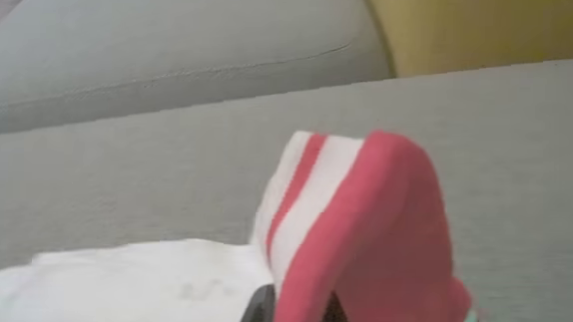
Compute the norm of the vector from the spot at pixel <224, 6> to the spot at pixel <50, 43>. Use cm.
21.0 centimetres
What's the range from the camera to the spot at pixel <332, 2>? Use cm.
63.2 centimetres
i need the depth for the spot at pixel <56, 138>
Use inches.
14.9 inches
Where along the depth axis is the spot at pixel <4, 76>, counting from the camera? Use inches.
23.1 inches
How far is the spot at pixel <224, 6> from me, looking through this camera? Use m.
0.625 metres
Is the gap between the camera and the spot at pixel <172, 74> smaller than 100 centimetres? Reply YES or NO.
YES
